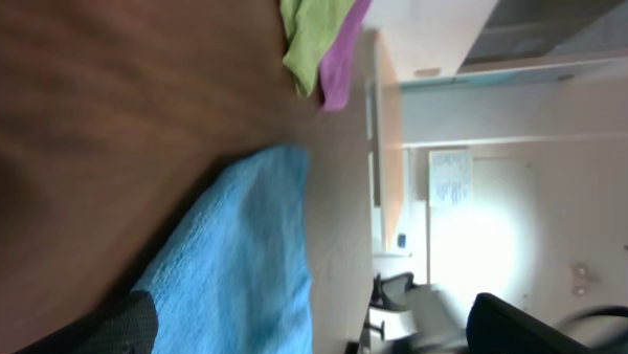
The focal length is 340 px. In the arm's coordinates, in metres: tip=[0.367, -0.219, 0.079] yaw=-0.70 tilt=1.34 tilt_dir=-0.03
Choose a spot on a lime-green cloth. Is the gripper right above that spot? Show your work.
Lime-green cloth: pixel (314, 17)
Going straight down, the gripper lands at: (59, 294)
Offset right in the picture ≈ 0.232 m
Offset up in the picture ≈ 0.280 m
Picture right, in the arm's axes = (cos(yaw), sin(yaw)) = (cos(-0.70), sin(-0.70)) = (0.765, -0.644)
Picture up, in the arm's axes = (-sin(yaw), cos(yaw)) = (0.644, 0.765)
Move = offset right × picture right + offset up × picture up = 0.232 × (0.765, -0.644) + 0.280 × (0.644, 0.765) = (0.358, 0.065) m
Goal = tip + move = (0.367, -0.219) + (0.358, 0.065) = (0.725, -0.154) m
Distance to move = √(0.358² + 0.065²) = 0.364 m
Lined up (within 0.02 m)? 0.364 ≥ 0.02, so no
